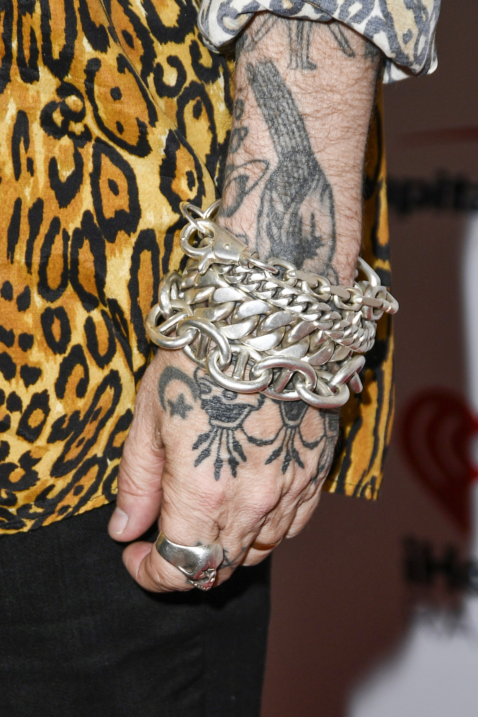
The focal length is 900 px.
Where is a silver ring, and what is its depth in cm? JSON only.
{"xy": [192, 560], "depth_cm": 39.1}
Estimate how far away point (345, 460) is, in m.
0.482
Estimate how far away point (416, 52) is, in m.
0.372
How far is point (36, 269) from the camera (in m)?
0.388
